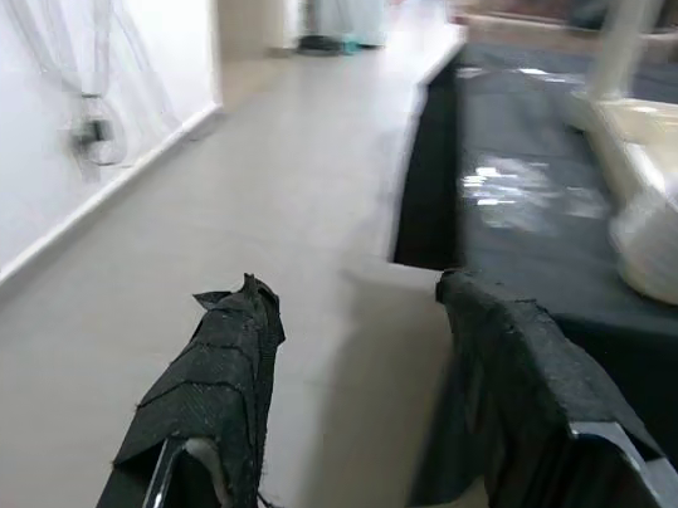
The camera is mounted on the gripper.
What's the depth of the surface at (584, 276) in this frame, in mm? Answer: I'd say 324 mm.
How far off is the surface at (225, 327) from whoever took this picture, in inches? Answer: 3.2 in, roughly.
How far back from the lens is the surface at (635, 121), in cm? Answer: Roughly 53.1 cm.
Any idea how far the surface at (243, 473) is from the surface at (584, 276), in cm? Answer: They're about 30.6 cm apart.
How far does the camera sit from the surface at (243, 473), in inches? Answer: Roughly 2.7 in.
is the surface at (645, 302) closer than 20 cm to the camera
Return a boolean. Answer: False
